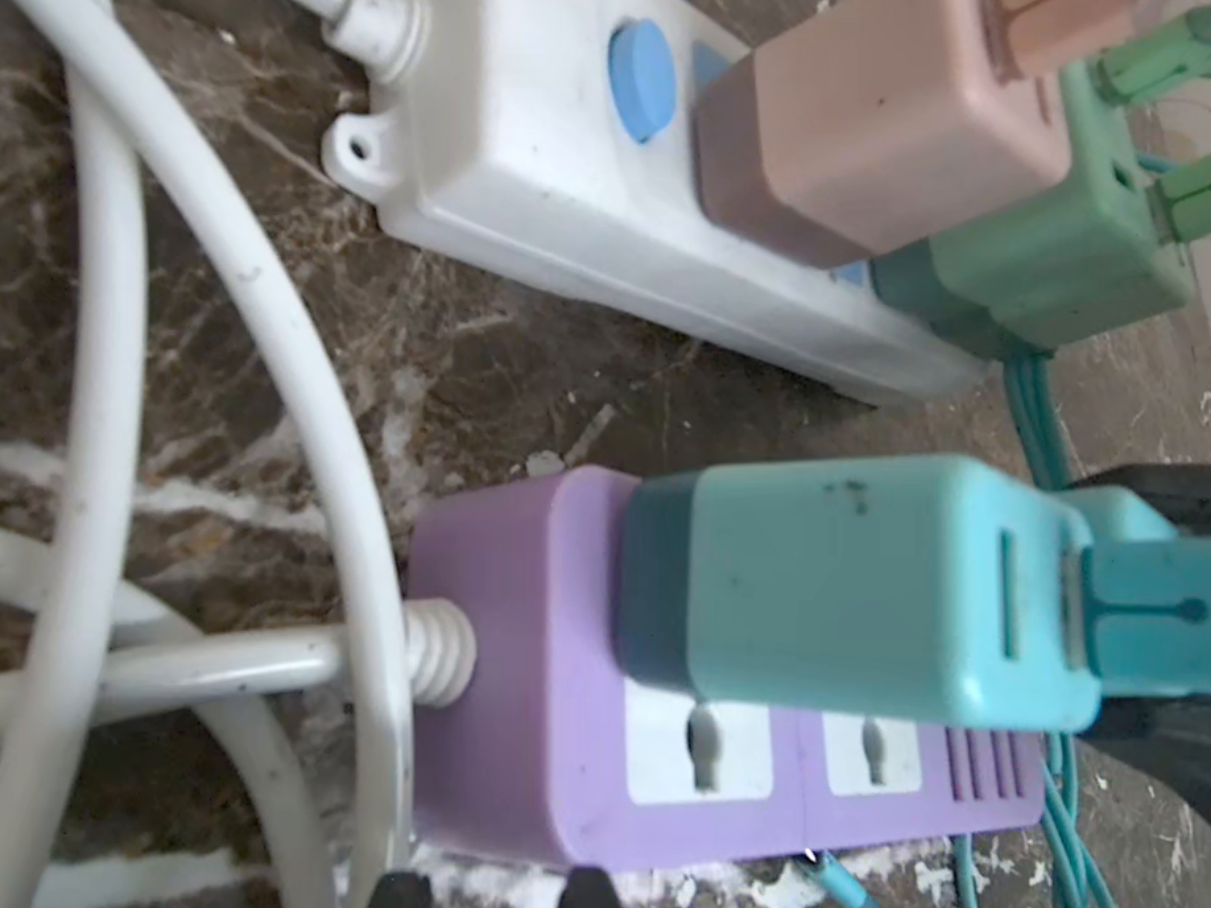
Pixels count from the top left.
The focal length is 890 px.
Question: In the picture, would the teal cube-shaped plastic charger plug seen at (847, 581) be moved right or left to get to the white power strip seen at (495, 159)?
Answer: Left

Question: Left or right: which way does the teal cube-shaped plastic charger plug travel to reach the purple power strip seen at (557, 763) in this shot?
Answer: Left

Question: Which direction on screen, down or up, brings the teal cube-shaped plastic charger plug to the purple power strip seen at (557, 763)?
Answer: Down

Question: Judging by the image, which way, down or up, should the white power strip seen at (495, 159) go to reach the purple power strip seen at (557, 763)?
Answer: Down

